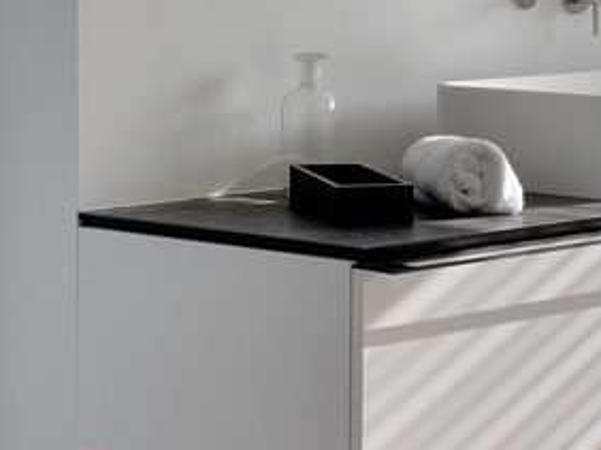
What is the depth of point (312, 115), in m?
3.709
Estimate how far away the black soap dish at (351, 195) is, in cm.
341.6
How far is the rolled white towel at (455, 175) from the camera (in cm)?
351.2
